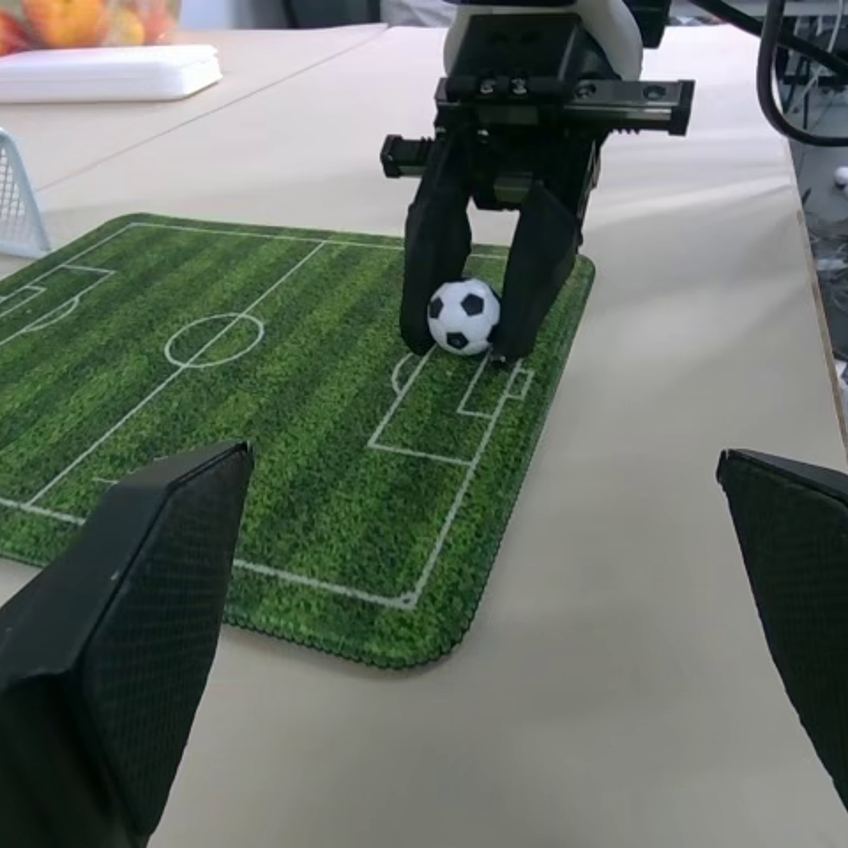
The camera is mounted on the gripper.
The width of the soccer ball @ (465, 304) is 2.1 centimeters.
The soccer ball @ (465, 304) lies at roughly 20.4 centimeters from the camera.
